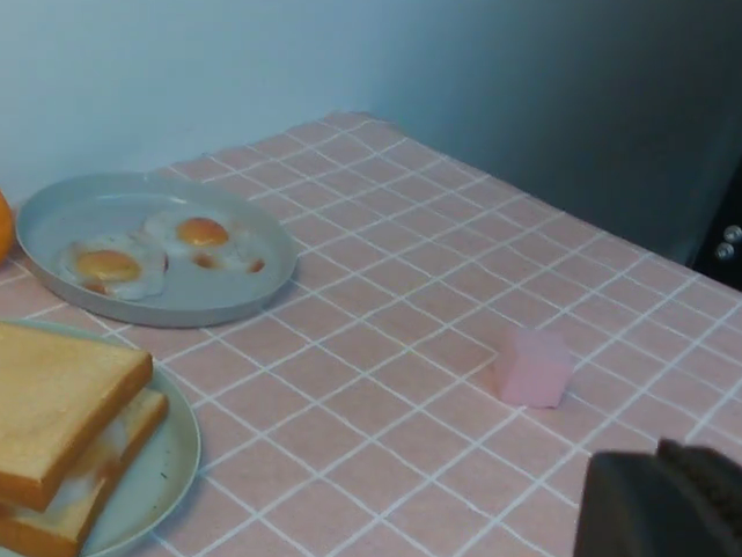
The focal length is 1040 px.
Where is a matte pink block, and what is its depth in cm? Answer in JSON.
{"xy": [536, 361], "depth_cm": 66.7}
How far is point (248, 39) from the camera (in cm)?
83.8
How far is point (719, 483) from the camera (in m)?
0.11
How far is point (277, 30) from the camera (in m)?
0.86
